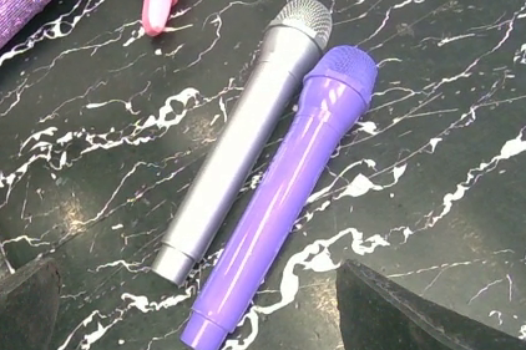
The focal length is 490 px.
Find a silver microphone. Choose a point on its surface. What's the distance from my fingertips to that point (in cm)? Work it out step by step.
Where the fingertips would meet: pixel (195, 271), depth ≈ 14.9 cm
Silver microphone: pixel (244, 146), depth ≈ 34.3 cm
Ahead = object depth - fingertip depth = 34.3 - 14.9 = 19.4 cm
Right of the fingertips ≈ 3.3 cm
Down from the fingertips ≈ -6.2 cm
Distance = √(ahead² + right² + down²) = √(19.4² + 3.3² + (-6.2)²) = 20.6 cm
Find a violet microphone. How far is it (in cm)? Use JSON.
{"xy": [287, 196], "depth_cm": 32.1}
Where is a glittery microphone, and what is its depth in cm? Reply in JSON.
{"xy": [19, 9], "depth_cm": 45.3}
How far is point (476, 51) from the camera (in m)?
0.37
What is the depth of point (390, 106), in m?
0.36
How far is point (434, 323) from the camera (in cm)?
9.3
